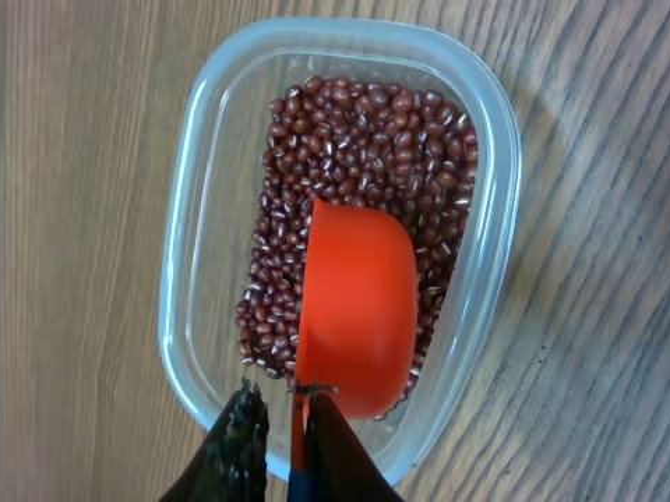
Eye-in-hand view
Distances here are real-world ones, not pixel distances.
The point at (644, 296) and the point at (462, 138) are 9.0 centimetres apart.
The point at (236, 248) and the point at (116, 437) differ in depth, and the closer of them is the point at (236, 248).
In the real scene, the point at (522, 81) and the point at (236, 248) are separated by 13.6 centimetres, point to point.
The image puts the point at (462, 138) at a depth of 16.2 centimetres.
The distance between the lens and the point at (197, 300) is 18.9 centimetres.
